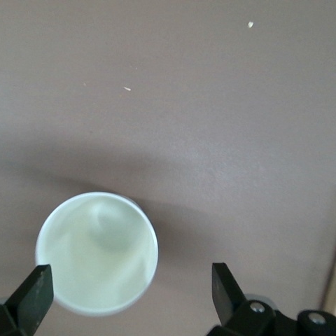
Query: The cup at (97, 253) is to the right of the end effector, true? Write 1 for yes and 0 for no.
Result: 0
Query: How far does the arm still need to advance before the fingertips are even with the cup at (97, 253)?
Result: 0.063 m
